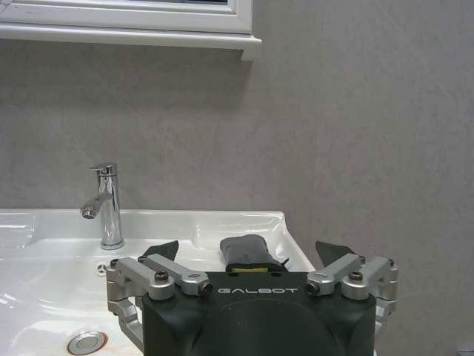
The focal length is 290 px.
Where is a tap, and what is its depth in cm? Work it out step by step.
Location: (106, 204)
Opposite edges: (96, 165), (103, 248)
Size in pixels = √((103 − 96)² + (248 − 165)²) = 83 px
Real size ≈ 18.9 cm
Distance = focal length × real size ÷ size in pixels = 290 × 18.9 ÷ 83 = 66.0 cm
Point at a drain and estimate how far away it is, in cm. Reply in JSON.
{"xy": [86, 343], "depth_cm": 52.7}
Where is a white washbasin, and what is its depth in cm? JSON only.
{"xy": [53, 300], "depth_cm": 58.8}
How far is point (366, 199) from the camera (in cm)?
74.8
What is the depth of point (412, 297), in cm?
79.8
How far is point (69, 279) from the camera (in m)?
0.59
